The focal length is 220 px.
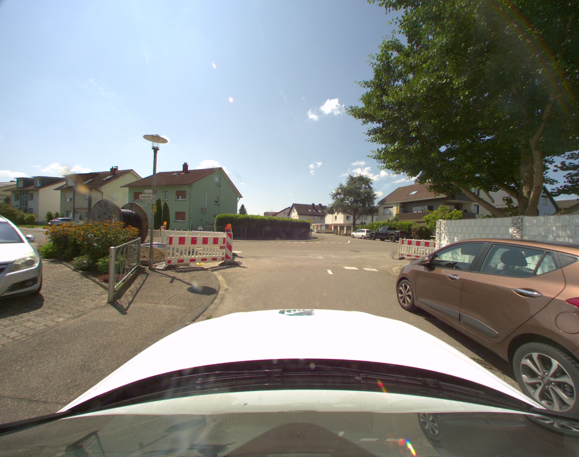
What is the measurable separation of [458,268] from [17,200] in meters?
69.0

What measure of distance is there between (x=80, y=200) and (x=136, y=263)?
134 feet

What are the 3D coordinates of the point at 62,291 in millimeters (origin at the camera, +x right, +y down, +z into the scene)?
(-4583, 1256, 4301)

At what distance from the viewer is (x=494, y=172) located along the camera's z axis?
27.3ft

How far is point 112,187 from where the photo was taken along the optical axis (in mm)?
35501

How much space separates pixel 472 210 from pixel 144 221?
137ft

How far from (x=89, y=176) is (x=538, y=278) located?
5344 cm

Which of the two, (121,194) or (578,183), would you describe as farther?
(121,194)

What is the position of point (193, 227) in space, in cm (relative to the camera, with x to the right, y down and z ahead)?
(-1276, 0, 2769)

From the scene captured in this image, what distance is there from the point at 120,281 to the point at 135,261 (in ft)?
6.84

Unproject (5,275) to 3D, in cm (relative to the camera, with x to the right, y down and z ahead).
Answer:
(-449, 75, 338)

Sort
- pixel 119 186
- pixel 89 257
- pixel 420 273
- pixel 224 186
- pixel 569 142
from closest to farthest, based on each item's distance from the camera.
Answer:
1. pixel 420 273
2. pixel 569 142
3. pixel 89 257
4. pixel 224 186
5. pixel 119 186

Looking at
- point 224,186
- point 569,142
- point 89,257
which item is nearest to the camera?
point 569,142

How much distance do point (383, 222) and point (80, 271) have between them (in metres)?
35.6

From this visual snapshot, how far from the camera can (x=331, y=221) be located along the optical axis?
2804 inches

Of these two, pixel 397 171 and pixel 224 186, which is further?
pixel 224 186

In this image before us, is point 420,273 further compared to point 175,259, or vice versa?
point 175,259

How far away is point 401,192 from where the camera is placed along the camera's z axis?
140 ft

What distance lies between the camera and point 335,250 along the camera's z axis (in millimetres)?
13779

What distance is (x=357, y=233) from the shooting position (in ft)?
118

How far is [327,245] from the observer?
16871 mm

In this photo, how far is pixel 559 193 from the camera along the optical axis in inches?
258

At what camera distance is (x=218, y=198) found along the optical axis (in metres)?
32.4
